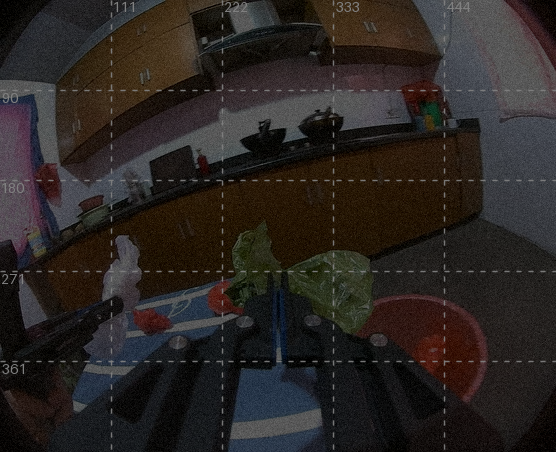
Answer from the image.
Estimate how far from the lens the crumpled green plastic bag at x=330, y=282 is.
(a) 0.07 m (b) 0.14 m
b
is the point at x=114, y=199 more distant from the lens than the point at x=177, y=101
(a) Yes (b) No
a
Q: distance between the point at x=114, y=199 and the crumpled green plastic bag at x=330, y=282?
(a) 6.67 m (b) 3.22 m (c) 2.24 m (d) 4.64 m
c
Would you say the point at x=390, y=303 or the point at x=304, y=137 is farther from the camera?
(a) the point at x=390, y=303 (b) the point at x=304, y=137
b
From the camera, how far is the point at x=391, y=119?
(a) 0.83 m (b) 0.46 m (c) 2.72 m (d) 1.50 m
d
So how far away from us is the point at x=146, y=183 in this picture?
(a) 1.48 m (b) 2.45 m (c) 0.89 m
a
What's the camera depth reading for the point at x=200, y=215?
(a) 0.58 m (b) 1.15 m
b
